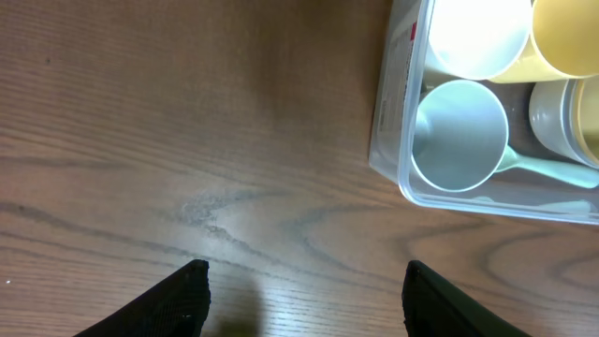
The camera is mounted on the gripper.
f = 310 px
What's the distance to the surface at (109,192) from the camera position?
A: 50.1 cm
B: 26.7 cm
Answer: B
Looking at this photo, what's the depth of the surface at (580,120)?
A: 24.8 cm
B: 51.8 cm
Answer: A
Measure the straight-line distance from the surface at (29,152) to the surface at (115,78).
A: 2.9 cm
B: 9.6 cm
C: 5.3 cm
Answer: B
